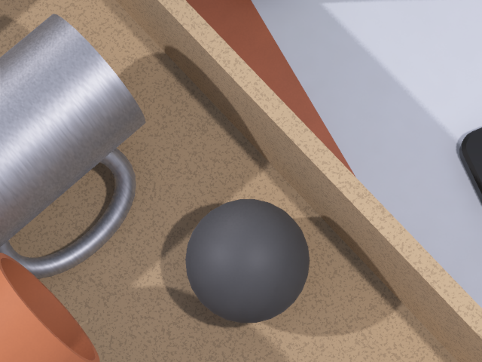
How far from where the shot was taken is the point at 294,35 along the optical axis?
0.729 meters

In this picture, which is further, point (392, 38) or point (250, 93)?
point (392, 38)

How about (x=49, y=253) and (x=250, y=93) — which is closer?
(x=250, y=93)

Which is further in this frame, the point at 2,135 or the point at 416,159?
the point at 416,159

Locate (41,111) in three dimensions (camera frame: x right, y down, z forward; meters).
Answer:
(-0.087, -0.030, 0.634)

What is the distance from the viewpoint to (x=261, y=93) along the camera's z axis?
0.640 m

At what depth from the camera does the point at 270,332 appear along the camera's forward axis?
26.97 inches

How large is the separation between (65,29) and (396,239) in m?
0.173

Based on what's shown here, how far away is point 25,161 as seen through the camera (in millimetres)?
633

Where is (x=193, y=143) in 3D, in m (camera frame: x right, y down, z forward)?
(-0.023, -0.018, 0.710)

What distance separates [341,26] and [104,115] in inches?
5.86

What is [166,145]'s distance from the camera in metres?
0.710

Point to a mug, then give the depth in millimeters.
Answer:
(61, 136), 637 millimeters

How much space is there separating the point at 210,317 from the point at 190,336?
0.043 ft

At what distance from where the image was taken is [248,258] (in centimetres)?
63.7

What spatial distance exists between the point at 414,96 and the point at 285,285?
0.133m

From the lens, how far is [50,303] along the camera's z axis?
2.152 feet

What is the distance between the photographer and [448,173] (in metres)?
0.709
